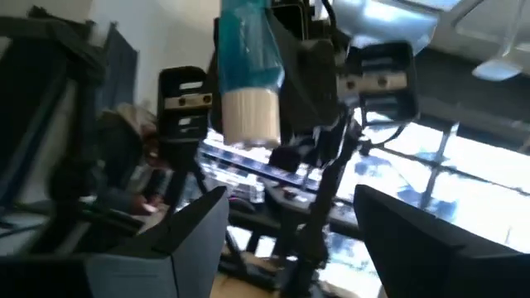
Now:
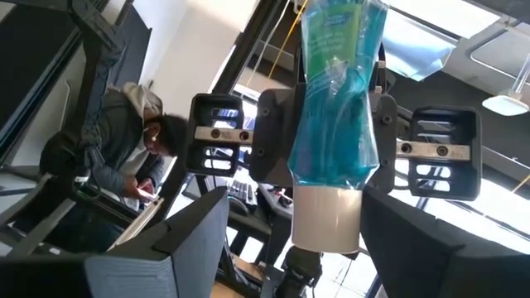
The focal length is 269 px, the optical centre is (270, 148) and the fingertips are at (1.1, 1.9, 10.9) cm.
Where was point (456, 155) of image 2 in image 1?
[395, 83]
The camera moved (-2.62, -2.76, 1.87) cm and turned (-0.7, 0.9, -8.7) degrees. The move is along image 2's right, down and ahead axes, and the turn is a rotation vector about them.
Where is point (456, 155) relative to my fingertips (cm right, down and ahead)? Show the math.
In image 1: (395, 83)
Lens distortion: small
With the camera's turn undone = (395, 83) rotated by (0.7, -0.9, 8.7) degrees = (399, 99)
Shift in x = 399 − 456 = -57 px
Pixels from centre = 399 − 270 = 129 px
Depth = (focal length × move right − pixels from centre × move ahead) ÷ shift = (269 × (-2.62) − 129 × 1.87) ÷ (-57) = (-704.78 − 241.23) ÷ (-57) = -946.01 ÷ (-57) = 16.6 cm
Right of the camera = (x − centre x) × depth ÷ focal length = (456 − 270) × 16.6 ÷ 269 = 11.5 cm
Down from the camera = (y − centre y) × depth ÷ focal length = (155 − 148) × 16.6 ÷ 269 = 0.4 cm
From the fingertips = (right, down, depth) − fingertips = (11.5, 0.4, 16.6) − (1.1, 1.9, 10.9) = (10.4, -1.5, 5.7) cm
If I closed now, would that point be between the fingertips? no
